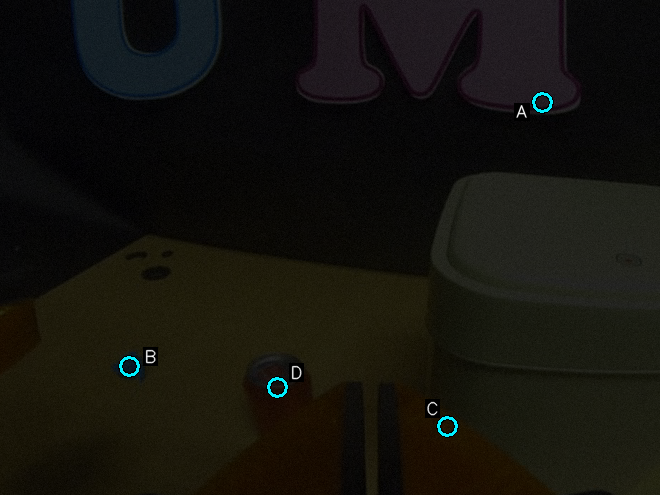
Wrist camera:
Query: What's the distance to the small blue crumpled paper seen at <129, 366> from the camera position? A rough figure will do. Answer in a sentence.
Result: The small blue crumpled paper seen at <129, 366> has a depth from the camera of 541 mm.
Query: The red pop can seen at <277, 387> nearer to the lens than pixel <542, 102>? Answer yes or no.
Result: yes
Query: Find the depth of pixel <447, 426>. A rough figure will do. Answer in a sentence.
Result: From the lens, pixel <447, 426> is about 120 mm away.
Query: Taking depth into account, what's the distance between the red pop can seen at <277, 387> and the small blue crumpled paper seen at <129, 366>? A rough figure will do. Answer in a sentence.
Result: From the red pop can seen at <277, 387> to the small blue crumpled paper seen at <129, 366> it is 276 mm.
